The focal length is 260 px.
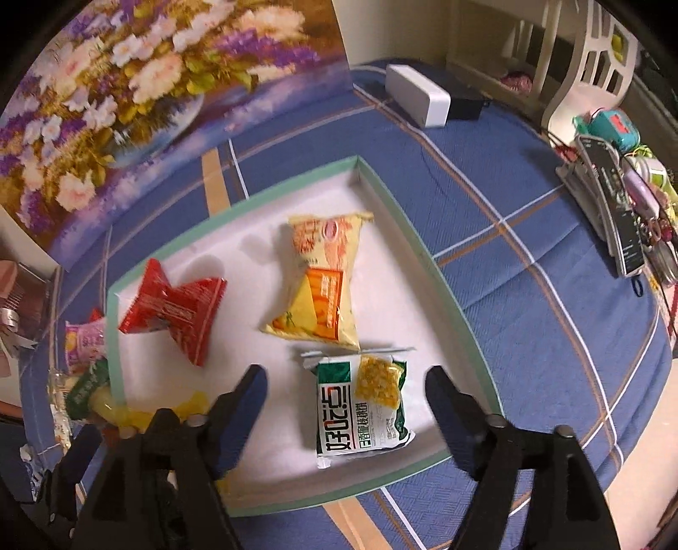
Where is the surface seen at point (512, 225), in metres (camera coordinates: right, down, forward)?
(0.155, -0.066, 0.196)

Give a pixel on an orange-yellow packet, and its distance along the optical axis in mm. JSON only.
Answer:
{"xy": [322, 284], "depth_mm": 154}

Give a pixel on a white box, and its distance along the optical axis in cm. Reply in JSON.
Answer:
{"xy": [418, 95], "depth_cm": 22.4}

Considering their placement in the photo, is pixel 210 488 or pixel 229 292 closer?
pixel 210 488

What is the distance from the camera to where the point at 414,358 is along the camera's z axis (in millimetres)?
171

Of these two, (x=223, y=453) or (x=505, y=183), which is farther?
(x=505, y=183)

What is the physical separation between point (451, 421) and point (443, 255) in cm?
14.9

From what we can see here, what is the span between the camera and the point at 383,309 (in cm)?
18.5

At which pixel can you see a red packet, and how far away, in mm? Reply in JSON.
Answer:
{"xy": [174, 309], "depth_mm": 164}

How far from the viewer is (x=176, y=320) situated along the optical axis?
0.539 feet

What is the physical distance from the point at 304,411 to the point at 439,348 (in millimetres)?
103

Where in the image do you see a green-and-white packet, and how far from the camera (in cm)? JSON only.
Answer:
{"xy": [365, 411], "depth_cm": 13.8}

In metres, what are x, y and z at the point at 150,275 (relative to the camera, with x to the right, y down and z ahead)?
(-0.161, -0.019, 0.174)

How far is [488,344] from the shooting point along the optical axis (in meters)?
0.168

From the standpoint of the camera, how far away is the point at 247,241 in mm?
220

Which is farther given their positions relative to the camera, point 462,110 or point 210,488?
point 462,110

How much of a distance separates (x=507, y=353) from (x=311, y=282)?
0.150 metres

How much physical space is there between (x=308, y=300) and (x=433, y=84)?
28.9 cm

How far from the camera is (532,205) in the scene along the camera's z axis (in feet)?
0.657

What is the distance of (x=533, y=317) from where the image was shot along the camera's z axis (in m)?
0.168

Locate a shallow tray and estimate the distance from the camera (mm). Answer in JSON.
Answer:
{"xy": [297, 186], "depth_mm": 208}

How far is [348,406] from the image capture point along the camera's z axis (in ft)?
0.458
